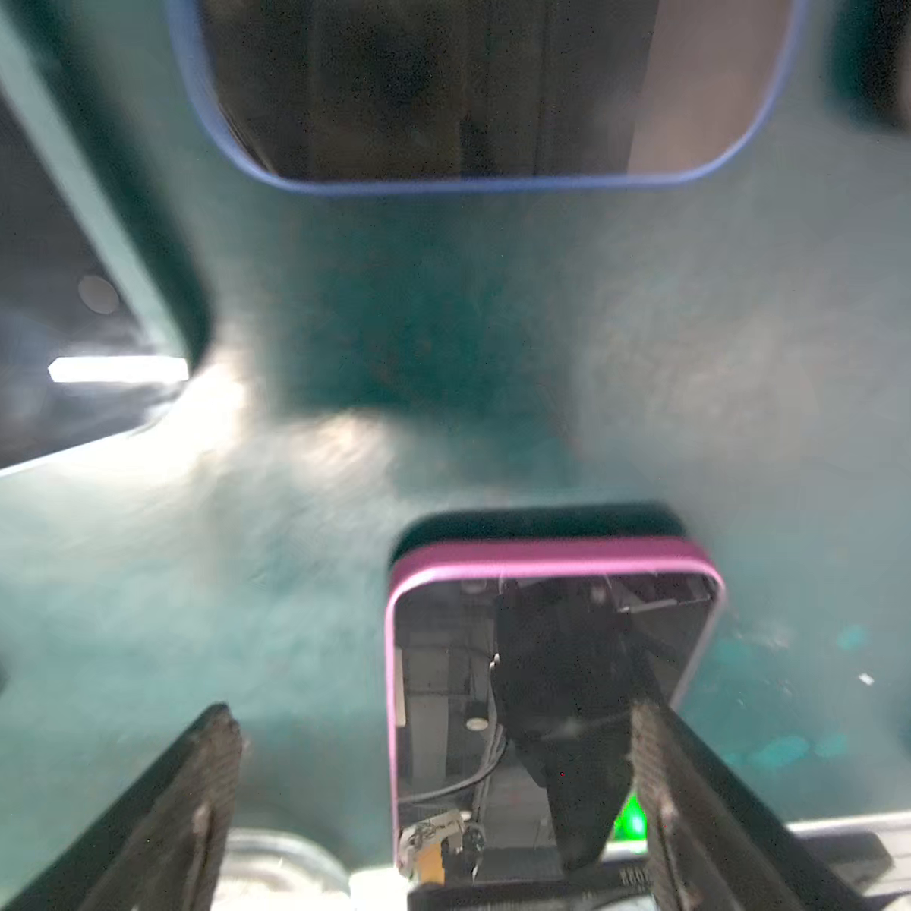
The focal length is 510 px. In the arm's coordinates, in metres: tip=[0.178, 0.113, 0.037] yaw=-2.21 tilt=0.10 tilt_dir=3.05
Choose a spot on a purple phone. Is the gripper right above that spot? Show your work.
Purple phone: pixel (495, 596)
Going straight down, the gripper lands at: (419, 623)
Offset right in the image ≈ 0.016 m
Offset up in the image ≈ 0.008 m
Image right, in the arm's axes = (cos(yaw), sin(yaw)) = (cos(-2.21), sin(-2.21)) = (-0.597, -0.803)
Image up, in the arm's axes = (-sin(yaw), cos(yaw)) = (0.803, -0.597)
Move = offset right × image right + offset up × image up = 0.016 × (-0.597, -0.803) + 0.008 × (0.803, -0.597) = (-0.003, -0.018) m
Goal = tip + move = (0.178, 0.113) + (-0.003, -0.018) = (0.175, 0.095) m
Length of the move = √((-0.003)² + (-0.018)²) = 0.018 m
Lined up (within 0.02 m)? 0.018 < 0.02, so yes
